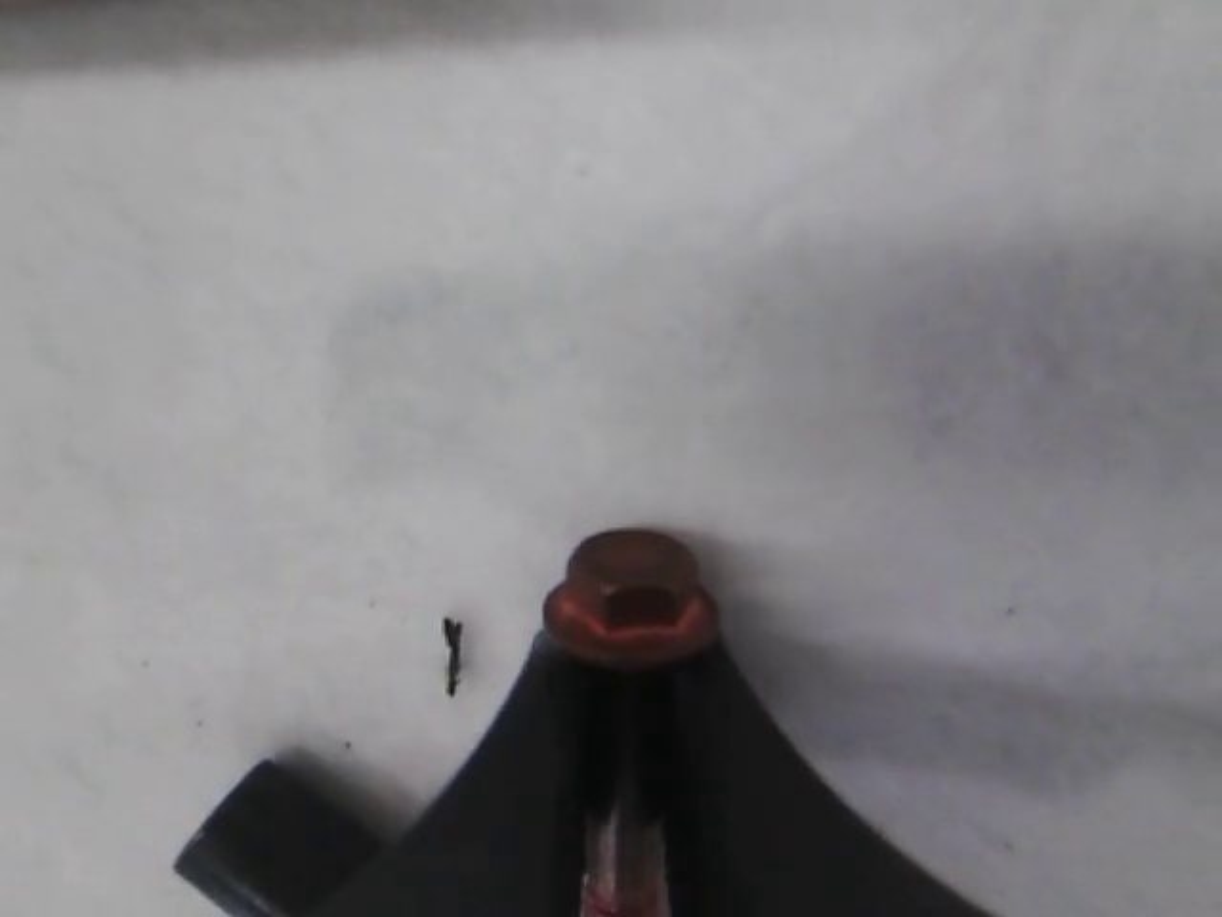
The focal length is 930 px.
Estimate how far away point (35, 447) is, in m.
0.135
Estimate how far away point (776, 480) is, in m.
0.114
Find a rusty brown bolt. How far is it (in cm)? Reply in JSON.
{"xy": [631, 610], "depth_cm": 10.2}
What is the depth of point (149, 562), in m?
0.135
